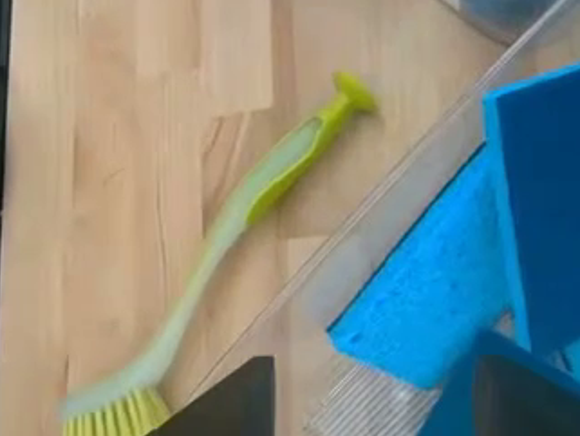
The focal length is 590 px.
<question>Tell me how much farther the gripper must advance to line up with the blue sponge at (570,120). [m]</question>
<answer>0.11 m</answer>
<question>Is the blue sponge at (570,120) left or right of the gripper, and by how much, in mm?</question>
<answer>75 mm right</answer>
